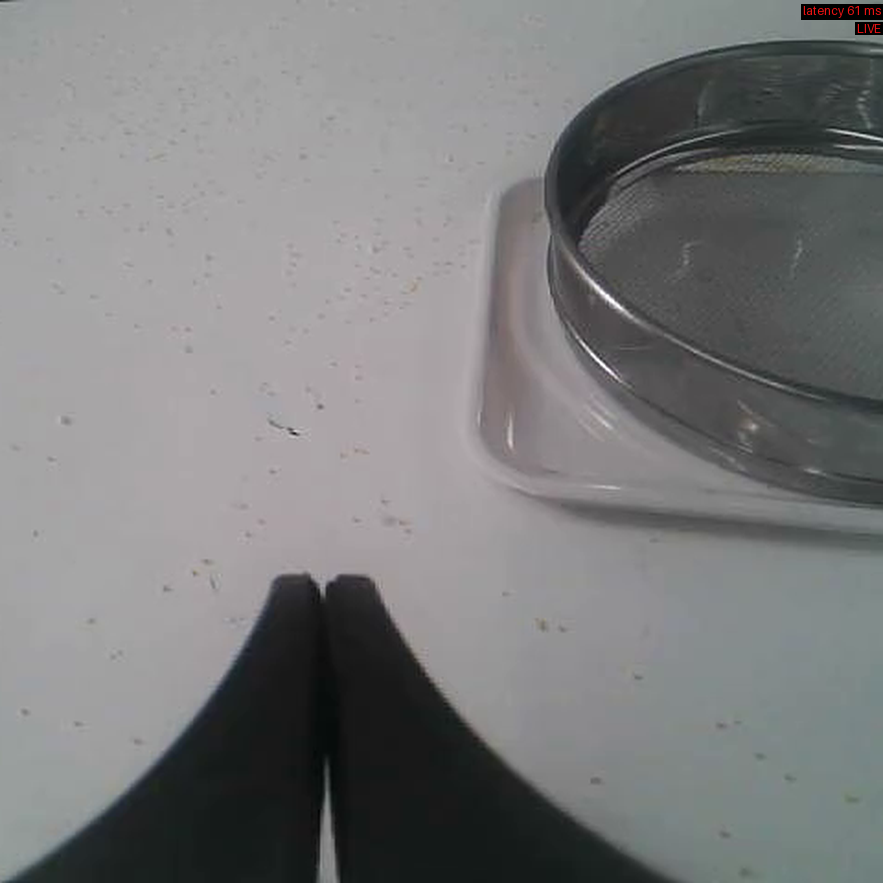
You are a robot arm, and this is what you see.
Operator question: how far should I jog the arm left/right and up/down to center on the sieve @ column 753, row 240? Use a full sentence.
The in-plane displacement between the gripper axis and the sieve @ column 753, row 240 amounts to 18.0 centimeters right and 0.2 centimeters up.
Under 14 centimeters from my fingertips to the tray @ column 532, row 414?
no
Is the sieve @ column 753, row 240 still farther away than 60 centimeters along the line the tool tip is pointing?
no
